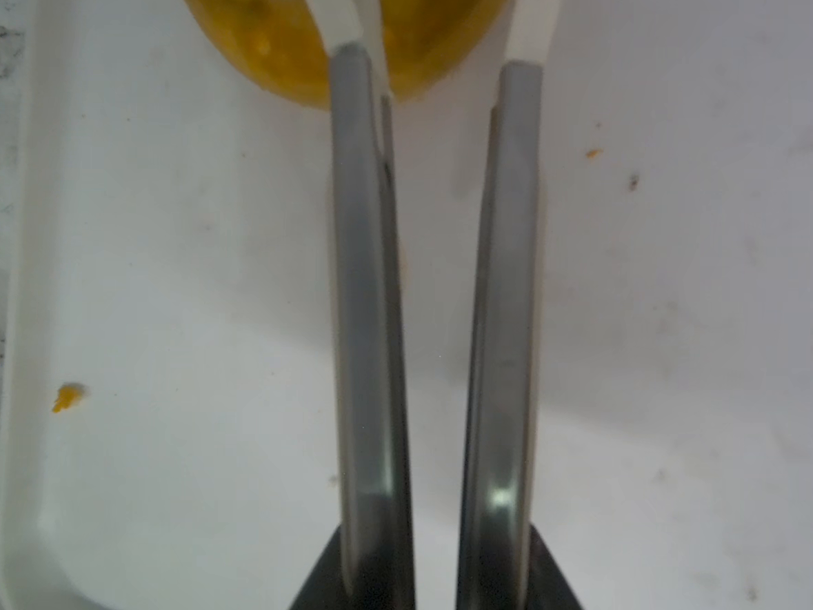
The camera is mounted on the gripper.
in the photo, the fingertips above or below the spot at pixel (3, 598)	Above.
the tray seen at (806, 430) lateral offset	93 millimetres right.
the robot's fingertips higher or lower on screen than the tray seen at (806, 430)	Lower.
